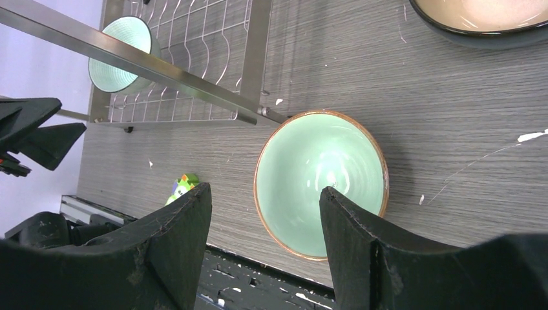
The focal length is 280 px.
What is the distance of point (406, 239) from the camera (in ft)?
0.252

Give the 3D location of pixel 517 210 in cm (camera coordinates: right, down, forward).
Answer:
(17.4, 3.7, 19.5)

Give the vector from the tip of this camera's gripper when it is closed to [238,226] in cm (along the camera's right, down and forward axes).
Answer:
(-3.7, 6.7, 20.1)

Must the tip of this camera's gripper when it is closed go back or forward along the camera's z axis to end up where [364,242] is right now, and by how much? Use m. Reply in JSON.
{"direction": "back", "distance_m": 0.069}

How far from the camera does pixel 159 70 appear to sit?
182 mm

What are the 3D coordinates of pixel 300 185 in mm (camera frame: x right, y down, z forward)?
(28, 26, 271)

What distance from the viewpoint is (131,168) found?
0.527 metres

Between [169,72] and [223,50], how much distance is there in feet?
0.766

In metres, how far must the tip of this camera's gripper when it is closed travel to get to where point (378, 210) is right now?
0.093

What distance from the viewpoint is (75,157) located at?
2.441ft

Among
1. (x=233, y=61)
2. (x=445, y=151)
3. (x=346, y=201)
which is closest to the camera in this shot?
(x=346, y=201)

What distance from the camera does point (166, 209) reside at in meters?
0.105

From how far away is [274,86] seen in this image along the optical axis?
33.6cm

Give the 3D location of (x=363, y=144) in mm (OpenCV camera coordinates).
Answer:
(72, -11, 216)

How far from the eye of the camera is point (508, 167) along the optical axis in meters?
0.200

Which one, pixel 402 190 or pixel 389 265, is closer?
pixel 389 265

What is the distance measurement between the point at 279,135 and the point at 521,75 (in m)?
0.185

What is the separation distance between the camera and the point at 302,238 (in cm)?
23.8

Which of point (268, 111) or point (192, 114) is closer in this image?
point (268, 111)

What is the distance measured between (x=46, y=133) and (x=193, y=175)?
0.661 feet

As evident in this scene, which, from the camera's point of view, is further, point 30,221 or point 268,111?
point 30,221

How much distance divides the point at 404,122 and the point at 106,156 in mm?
587

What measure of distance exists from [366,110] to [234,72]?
0.196 metres

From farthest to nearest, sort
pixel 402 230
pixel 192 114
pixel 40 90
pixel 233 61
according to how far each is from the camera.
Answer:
pixel 40 90
pixel 192 114
pixel 233 61
pixel 402 230

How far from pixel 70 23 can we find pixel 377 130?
9.40 inches

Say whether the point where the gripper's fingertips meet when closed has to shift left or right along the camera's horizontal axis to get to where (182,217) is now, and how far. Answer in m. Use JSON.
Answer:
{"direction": "left", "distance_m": 0.029}

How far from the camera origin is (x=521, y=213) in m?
0.193
